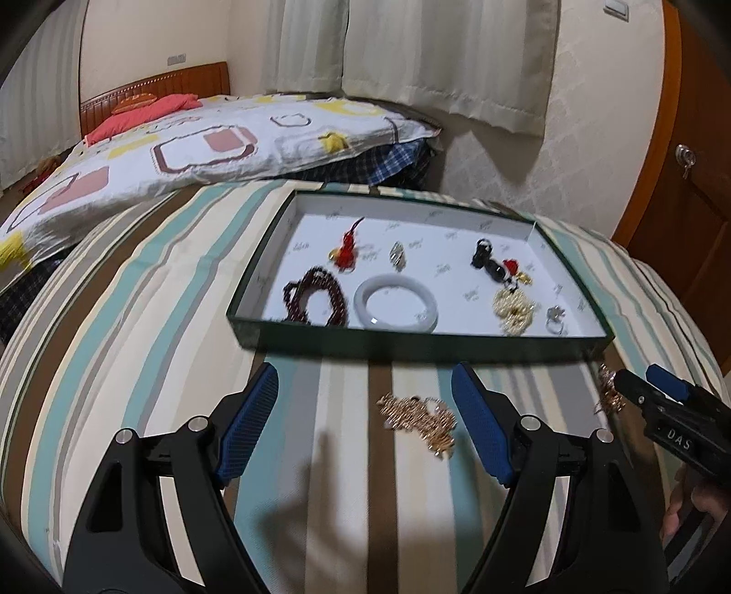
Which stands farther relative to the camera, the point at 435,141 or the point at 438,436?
the point at 435,141

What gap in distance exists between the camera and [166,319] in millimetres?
201

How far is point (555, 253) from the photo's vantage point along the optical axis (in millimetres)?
294

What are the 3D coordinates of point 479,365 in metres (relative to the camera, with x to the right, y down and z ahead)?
(0.088, 0.055, 0.201)

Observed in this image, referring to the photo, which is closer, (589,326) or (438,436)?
(438,436)

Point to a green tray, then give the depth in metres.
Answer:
(411, 341), 0.180 metres

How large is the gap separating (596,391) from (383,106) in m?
1.167

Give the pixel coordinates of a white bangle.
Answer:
(397, 309)

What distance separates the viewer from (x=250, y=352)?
0.629ft

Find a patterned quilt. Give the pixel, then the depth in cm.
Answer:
(182, 150), 49.5 cm

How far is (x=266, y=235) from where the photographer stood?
0.808 feet

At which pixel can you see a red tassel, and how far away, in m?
[346,251], 0.276 m

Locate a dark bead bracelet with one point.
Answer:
(316,296)

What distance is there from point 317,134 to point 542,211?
0.758 m

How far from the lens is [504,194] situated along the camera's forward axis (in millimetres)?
864

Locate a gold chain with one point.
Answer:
(418, 418)

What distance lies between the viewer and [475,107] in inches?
28.67

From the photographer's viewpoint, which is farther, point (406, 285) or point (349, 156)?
point (349, 156)

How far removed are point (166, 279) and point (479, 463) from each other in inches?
12.41

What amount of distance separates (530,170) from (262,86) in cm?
162.3

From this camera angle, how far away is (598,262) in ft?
1.149

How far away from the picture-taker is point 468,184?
3.120 feet

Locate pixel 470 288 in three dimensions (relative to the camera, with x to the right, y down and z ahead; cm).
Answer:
(10.5, -0.7, 26.8)
